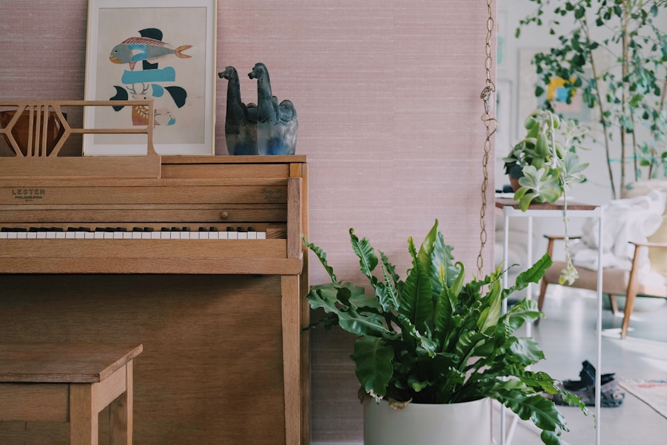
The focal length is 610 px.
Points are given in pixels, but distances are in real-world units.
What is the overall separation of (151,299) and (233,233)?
0.51m

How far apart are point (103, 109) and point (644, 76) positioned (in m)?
3.32

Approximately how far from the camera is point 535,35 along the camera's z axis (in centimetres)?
612

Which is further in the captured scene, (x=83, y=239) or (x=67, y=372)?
(x=83, y=239)

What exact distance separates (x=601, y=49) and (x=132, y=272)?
5859 millimetres

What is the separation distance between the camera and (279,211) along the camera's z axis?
1.74 m

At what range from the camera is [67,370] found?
48.6 inches

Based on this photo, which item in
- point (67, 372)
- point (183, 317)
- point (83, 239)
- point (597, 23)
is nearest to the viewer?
point (67, 372)

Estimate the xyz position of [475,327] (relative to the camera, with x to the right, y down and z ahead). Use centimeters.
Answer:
(42, 31, 181)

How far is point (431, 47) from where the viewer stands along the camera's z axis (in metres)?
2.17

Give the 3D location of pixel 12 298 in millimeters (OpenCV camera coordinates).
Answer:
(-1030, 244, 1950)

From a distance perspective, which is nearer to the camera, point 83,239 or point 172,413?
point 83,239

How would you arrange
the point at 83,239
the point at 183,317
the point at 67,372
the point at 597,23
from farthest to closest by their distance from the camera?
the point at 597,23
the point at 183,317
the point at 83,239
the point at 67,372

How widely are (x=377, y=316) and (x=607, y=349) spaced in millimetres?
2350

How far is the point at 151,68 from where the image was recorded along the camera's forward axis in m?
2.16

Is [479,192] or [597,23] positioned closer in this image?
[479,192]

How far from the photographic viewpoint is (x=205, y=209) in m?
1.72

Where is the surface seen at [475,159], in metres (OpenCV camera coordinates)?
(0.51, -0.22, 2.18)

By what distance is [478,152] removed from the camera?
2178 millimetres

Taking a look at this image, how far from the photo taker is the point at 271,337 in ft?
6.50

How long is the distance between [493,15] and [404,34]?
0.32 metres

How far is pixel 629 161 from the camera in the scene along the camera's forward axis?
19.2ft

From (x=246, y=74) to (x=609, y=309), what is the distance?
3825 millimetres
